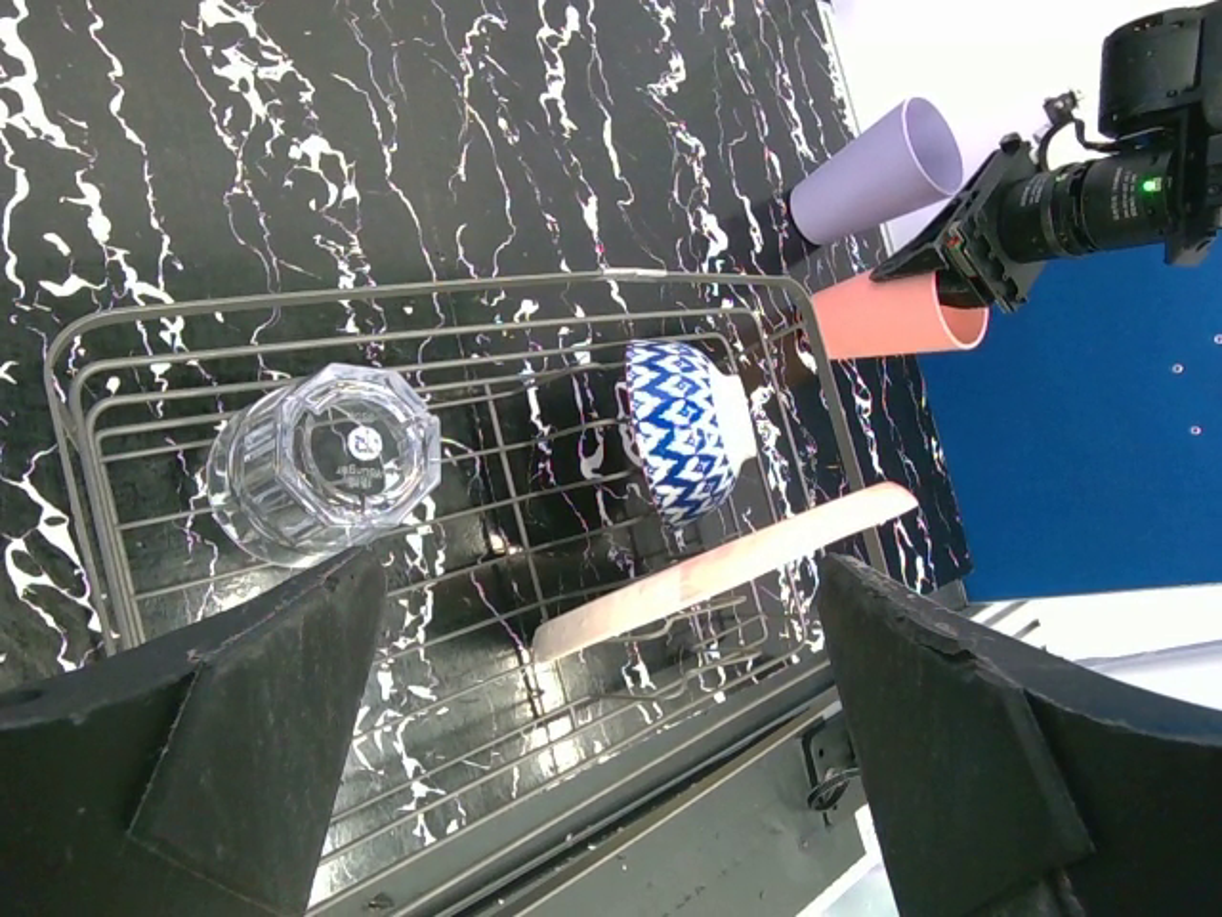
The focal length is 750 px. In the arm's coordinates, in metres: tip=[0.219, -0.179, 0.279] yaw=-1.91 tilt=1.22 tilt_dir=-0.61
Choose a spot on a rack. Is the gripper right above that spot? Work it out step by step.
Rack: pixel (537, 524)
Where the gripper would land: (278, 619)
Error right in the image ≈ 0.143 m
Error up in the image ≈ 0.064 m
Image right, in the arm's axes = (cos(yaw), sin(yaw)) = (cos(-1.91), sin(-1.91)) = (-0.333, -0.943)
Image up, in the arm's axes = (-sin(yaw), cos(yaw)) = (0.943, -0.333)
Move = error right × image right + error up × image up = 0.143 × (-0.333, -0.943) + 0.064 × (0.943, -0.333) = (0.013, -0.156) m
Goal = tip + move = (0.219, -0.179) + (0.013, -0.156) = (0.232, -0.335) m
Distance to move = √(0.013² + (-0.156)²) = 0.157 m
Lined up (within 0.02 m)? 0.157 ≥ 0.02, so no
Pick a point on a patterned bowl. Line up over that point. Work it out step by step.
Patterned bowl: pixel (694, 430)
Where the gripper would land: (278, 619)
Error right in the image ≈ 0.167 m
Error up in the image ≈ 0.100 m
Image right, in the arm's axes = (cos(yaw), sin(yaw)) = (cos(-1.91), sin(-1.91)) = (-0.333, -0.943)
Image up, in the arm's axes = (-sin(yaw), cos(yaw)) = (0.943, -0.333)
Move = error right × image right + error up × image up = 0.167 × (-0.333, -0.943) + 0.100 × (0.943, -0.333) = (0.039, -0.191) m
Goal = tip + move = (0.219, -0.179) + (0.039, -0.191) = (0.258, -0.370) m
Distance to move = √(0.039² + (-0.191)²) = 0.195 m
Lined up to begin with (within 0.02 m)? 0.195 ≥ 0.02, so no
